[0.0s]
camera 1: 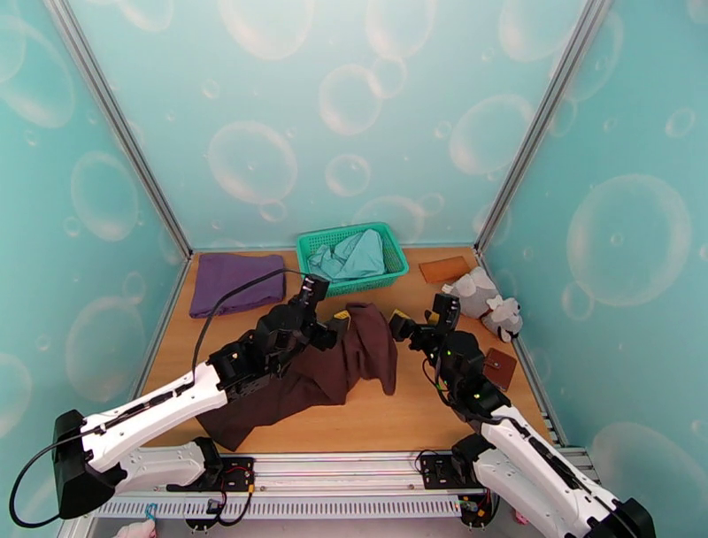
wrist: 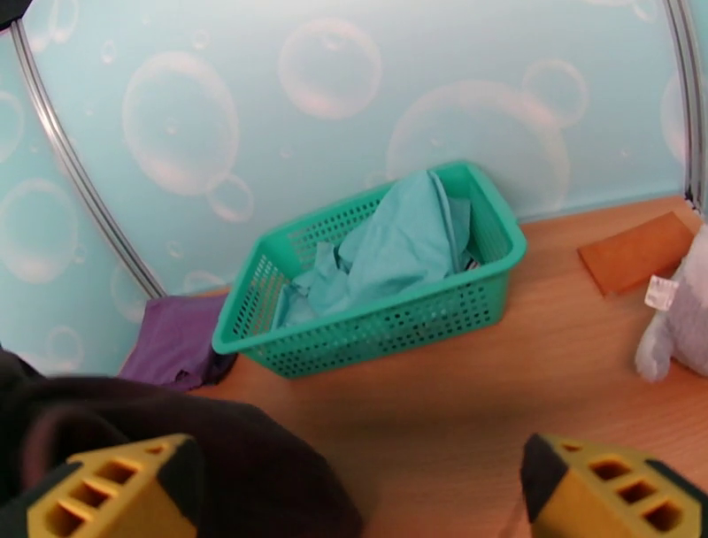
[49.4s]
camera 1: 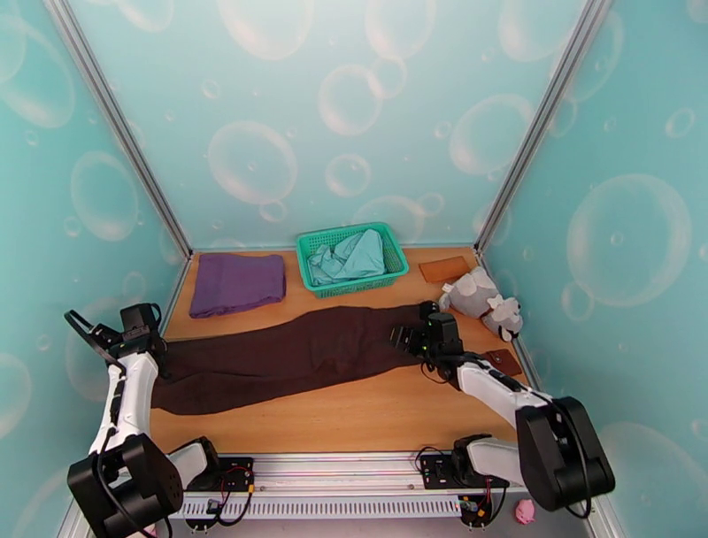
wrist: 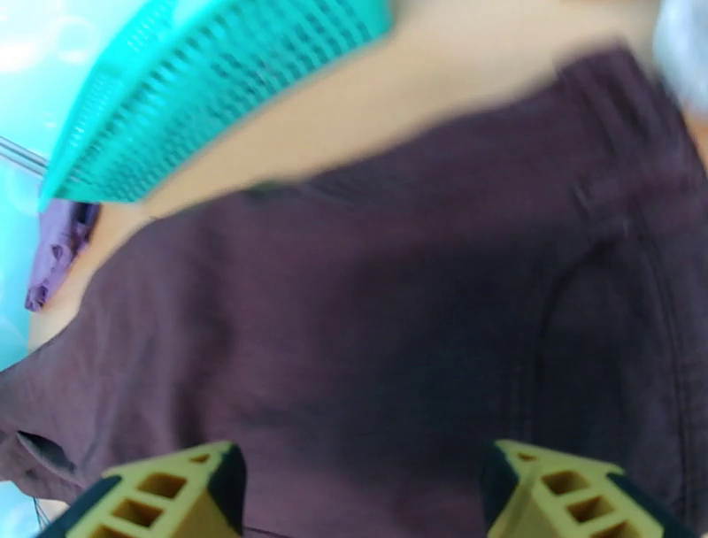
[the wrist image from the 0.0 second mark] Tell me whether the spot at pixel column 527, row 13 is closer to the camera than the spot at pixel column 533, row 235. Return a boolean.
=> true
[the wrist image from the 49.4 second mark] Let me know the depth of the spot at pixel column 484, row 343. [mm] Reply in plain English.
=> The camera is 130 millimetres from the spot at pixel column 484, row 343.
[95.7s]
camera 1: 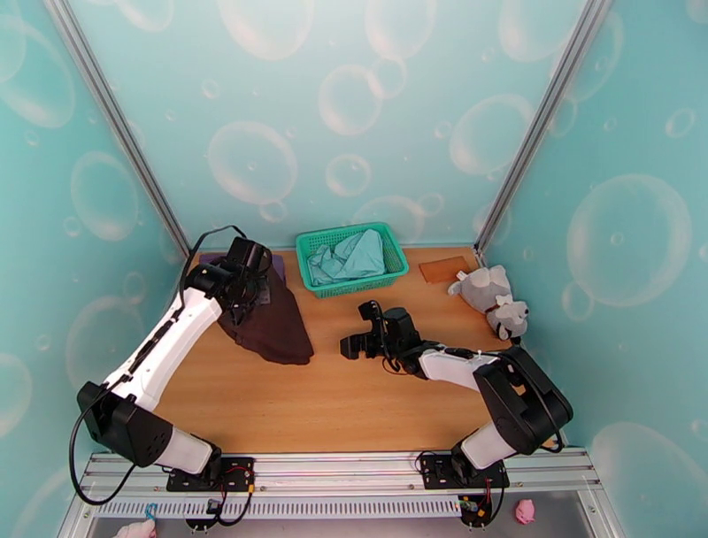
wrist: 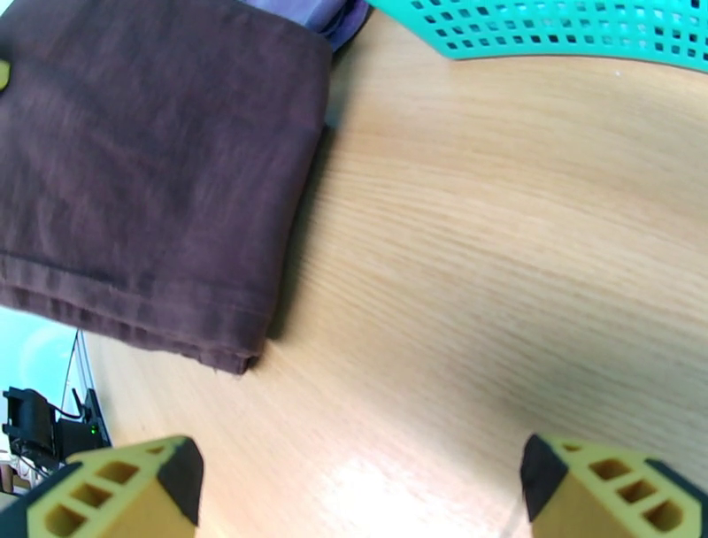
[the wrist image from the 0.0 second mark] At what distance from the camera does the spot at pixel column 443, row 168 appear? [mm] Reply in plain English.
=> Its depth is about 504 millimetres.
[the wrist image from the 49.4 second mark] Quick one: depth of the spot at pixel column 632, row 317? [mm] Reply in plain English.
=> I'd say 102 millimetres.
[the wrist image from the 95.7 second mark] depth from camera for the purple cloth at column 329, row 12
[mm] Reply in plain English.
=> Maybe 260 millimetres.
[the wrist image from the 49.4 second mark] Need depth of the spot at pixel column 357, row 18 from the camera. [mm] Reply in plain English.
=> It's 180 millimetres away.
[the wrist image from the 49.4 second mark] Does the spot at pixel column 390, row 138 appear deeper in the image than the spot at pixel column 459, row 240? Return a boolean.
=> true
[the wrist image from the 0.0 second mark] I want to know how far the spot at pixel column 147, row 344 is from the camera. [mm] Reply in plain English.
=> Roughly 616 millimetres.
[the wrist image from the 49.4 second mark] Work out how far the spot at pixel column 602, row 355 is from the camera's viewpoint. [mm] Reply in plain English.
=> The spot at pixel column 602, row 355 sits about 104 millimetres away.
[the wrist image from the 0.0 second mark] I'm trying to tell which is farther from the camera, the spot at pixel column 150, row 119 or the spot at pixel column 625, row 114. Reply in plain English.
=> The spot at pixel column 150, row 119, I'd say.
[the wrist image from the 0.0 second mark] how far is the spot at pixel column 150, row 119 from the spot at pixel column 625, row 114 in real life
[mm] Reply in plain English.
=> Just about 804 millimetres.
